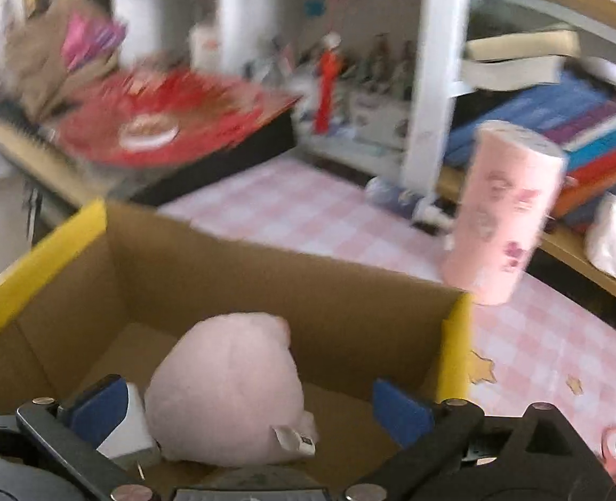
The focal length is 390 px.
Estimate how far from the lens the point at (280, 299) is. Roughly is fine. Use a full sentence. Measured from the camera, the point at (280, 299) is 23 centimeters away.
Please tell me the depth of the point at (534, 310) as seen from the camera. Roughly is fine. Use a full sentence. The range from the camera to the point at (534, 310) is 37 centimeters.
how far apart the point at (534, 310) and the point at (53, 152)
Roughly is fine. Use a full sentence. The distance from the point at (534, 310) to the point at (53, 152) is 72 centimeters.
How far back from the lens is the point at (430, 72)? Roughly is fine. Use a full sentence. The photo places the point at (430, 72) at a depth of 41 centimeters.
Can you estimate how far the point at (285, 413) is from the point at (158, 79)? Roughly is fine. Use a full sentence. The 3D distance between the point at (158, 79) and the point at (285, 413) comes to 69 centimeters.
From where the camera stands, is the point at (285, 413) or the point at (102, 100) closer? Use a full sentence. Between the point at (285, 413) and the point at (102, 100), the one more in the foreground is the point at (285, 413).
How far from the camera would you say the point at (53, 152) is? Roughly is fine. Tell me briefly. The point at (53, 152) is at a depth of 55 centimeters.
